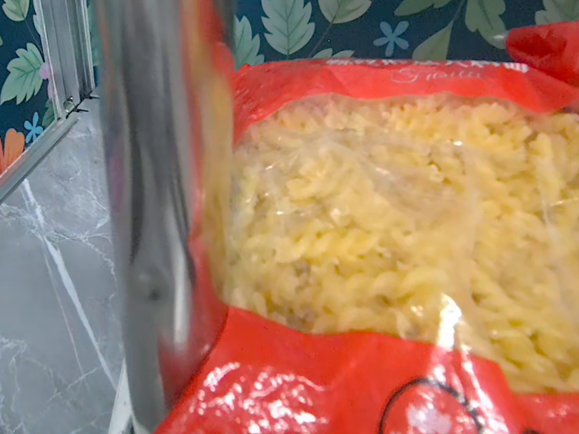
viewer distance to the spot at (3, 327) (cm) = 21
viewer distance to the spot at (451, 147) (cm) = 17
shallower of the spot at (480, 49) and the spot at (202, 126) = spot at (202, 126)
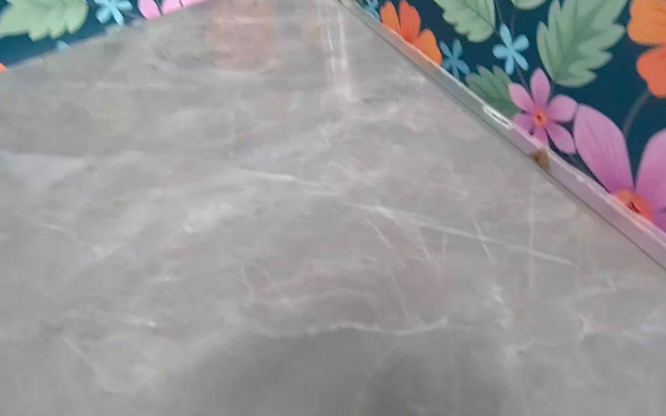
viewer distance to the spot at (366, 318) (cm) = 20
viewer distance to the spot at (258, 206) (cm) = 25
shallower of the spot at (378, 235) and the spot at (240, 68) = spot at (378, 235)
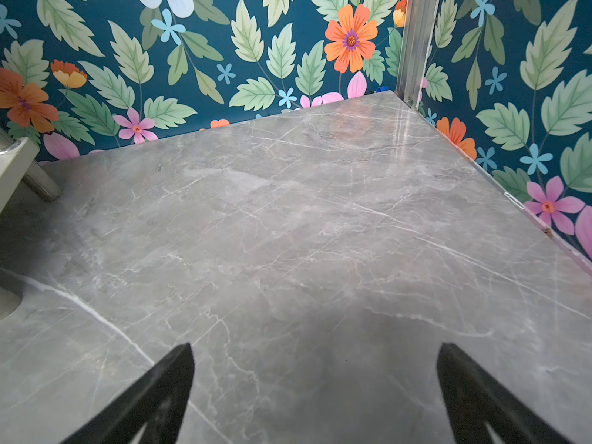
viewer distance to the spot at (329, 34) (cm) = 38
viewer distance to the spot at (201, 15) (cm) = 34
shallower of the spot at (585, 155) and the spot at (330, 107) = spot at (585, 155)
